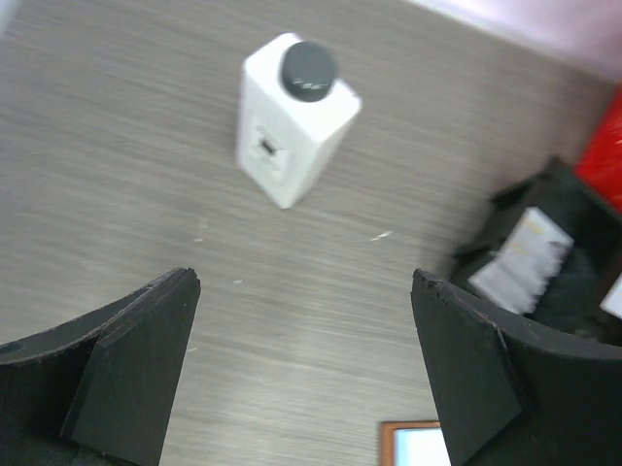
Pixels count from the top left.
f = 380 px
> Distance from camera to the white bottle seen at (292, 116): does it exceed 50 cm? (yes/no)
No
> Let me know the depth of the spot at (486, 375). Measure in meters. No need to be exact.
Approximately 0.09 m
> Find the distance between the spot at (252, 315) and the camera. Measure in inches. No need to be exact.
Approximately 14 in
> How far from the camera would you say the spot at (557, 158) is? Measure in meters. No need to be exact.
Approximately 0.39 m
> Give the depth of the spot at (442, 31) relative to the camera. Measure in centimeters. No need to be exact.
Approximately 50 cm
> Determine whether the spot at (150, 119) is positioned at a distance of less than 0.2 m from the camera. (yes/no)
No
